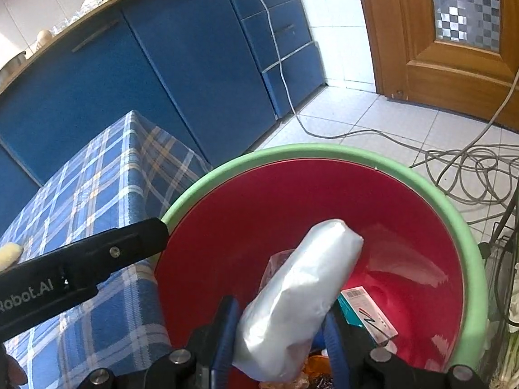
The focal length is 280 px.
**Question:** How broad is the silvery-white plastic packet at (278, 325)?
**Answer:** 1.0 inches

**Question:** please estimate depth for the silvery-white plastic packet at (278, 325)
**Answer:** 3.8 inches

